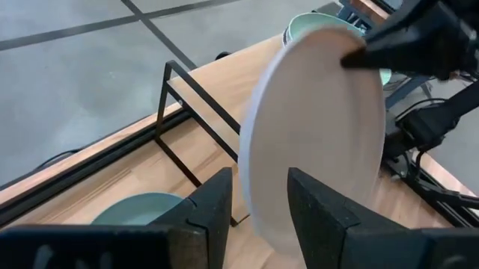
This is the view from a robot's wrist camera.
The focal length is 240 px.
- aligned with the white plate at x=313, y=125 within 2 cm? Return JSON.
- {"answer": false}
- teleop check: sideways distance from claw to the light blue plate at x=137, y=210 in cm? Return JSON. Use signs: + is left.
- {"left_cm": 16.1}
- What is the projected distance from the fingertips to the white plate at x=313, y=125 along the approach direction in cm? Return JSON.
- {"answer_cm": 10.1}
- From the gripper's perspective, how far above or below its aim is the light blue plate at x=137, y=210 in cm? Return JSON. Positive means down.
- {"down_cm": 16.5}
- Advance the TCP 8 cm along its approach direction: would it remain short of the light blue plate at x=137, y=210? Return JSON.
- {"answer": true}
